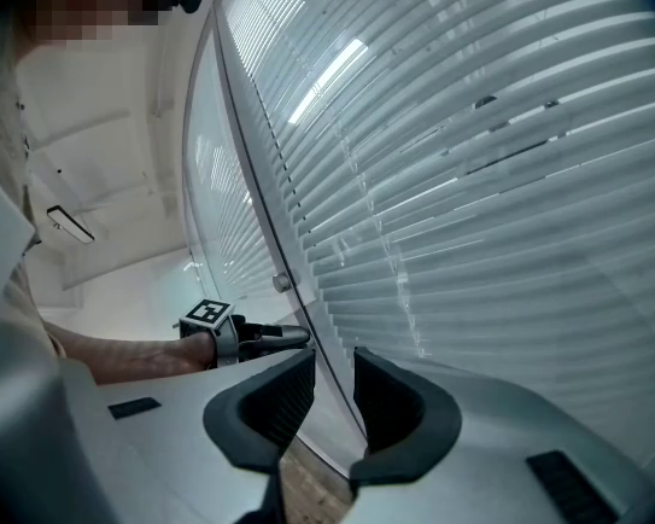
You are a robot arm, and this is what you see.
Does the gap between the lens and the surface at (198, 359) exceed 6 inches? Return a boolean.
true
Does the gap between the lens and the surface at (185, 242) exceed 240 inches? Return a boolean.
false
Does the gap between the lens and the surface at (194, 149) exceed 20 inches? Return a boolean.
true
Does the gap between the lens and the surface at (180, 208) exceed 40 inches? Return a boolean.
true
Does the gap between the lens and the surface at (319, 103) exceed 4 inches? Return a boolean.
true
